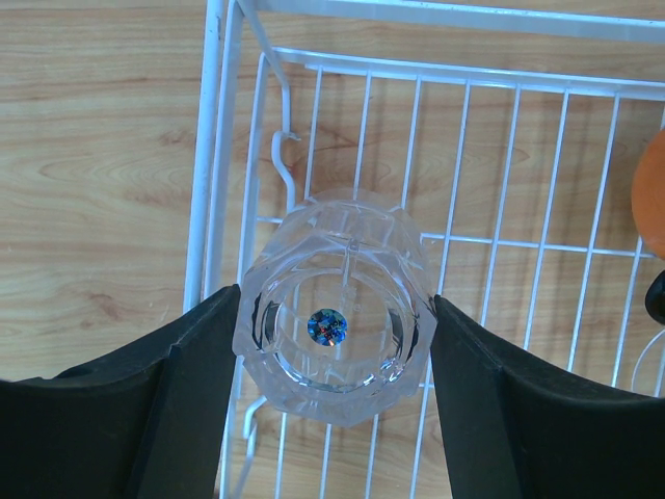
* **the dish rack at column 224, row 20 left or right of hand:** left
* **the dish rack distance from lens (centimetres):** 12.7
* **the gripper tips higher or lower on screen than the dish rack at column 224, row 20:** lower
